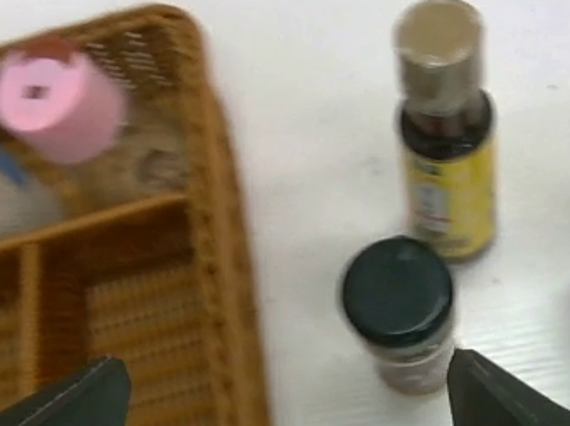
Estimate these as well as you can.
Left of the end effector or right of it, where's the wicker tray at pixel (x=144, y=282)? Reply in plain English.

That's left.

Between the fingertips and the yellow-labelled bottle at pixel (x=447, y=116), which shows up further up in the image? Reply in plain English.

In the image, the yellow-labelled bottle at pixel (x=447, y=116) appears further up.

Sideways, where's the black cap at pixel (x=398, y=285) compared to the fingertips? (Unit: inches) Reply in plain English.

It comes to 1.4 inches to the right.

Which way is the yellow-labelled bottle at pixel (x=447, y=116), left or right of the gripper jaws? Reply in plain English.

It's right for the yellow-labelled bottle at pixel (x=447, y=116).

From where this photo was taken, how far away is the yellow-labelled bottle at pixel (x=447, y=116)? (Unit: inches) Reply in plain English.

Looks like 9.1 inches.

